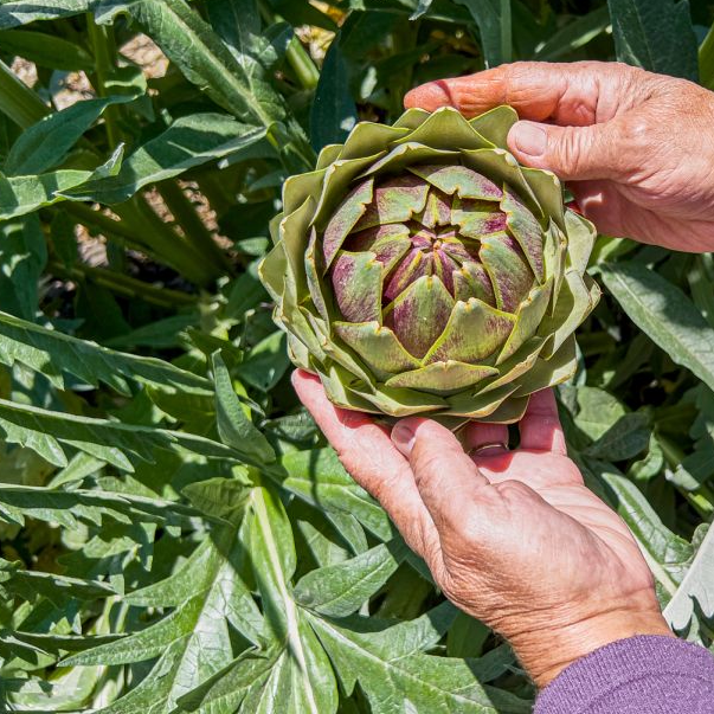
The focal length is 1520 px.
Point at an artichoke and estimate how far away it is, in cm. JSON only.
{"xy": [430, 270], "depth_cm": 53.8}
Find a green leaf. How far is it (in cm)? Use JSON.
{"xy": [81, 433], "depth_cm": 58.9}
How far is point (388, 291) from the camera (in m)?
0.542
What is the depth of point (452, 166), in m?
0.546
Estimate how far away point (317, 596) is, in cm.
60.0
